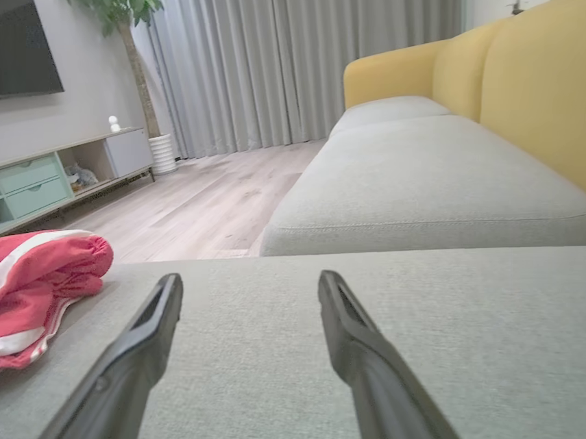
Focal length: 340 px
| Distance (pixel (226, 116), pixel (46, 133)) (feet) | 6.1 |
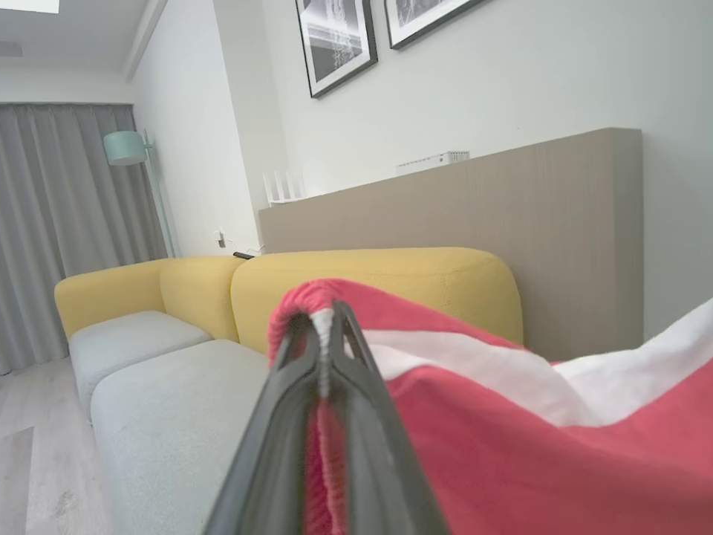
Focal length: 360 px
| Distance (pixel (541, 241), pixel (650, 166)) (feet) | 1.1 |
